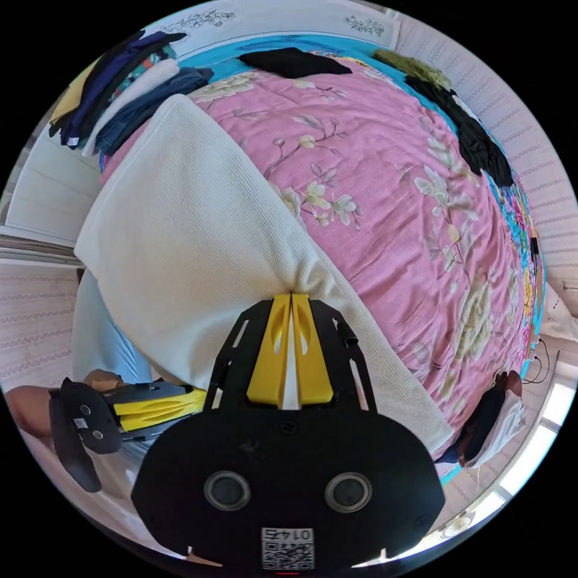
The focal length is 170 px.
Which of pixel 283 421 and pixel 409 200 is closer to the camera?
pixel 283 421

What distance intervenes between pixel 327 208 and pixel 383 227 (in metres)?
0.09

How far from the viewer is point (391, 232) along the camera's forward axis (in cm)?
21.1

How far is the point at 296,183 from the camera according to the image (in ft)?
0.64

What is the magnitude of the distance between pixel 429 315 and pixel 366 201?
0.21 m

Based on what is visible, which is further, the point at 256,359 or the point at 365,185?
the point at 365,185

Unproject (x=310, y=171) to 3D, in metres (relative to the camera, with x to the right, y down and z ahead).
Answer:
(0.032, -0.168, 0.196)

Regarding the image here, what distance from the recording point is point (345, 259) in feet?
0.68

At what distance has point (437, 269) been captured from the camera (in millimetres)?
223

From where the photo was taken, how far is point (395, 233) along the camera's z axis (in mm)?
212

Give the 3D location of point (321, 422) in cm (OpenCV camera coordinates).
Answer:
(1.1, 4.1, 4.5)

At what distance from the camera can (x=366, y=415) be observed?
0.04m

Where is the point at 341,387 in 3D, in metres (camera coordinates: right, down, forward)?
(0.022, 0.038, 0.060)

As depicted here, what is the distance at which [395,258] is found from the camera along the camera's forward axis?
213mm

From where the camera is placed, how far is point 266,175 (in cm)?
19.4

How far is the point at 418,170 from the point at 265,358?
396 mm

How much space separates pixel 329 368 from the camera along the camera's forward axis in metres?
0.07

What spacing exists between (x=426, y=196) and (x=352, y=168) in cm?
15.8

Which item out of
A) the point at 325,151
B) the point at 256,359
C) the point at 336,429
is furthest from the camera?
the point at 325,151

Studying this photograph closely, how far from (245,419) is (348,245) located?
212 mm

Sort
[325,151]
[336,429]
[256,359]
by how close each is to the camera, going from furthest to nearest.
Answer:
[325,151], [256,359], [336,429]

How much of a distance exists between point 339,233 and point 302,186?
0.260ft
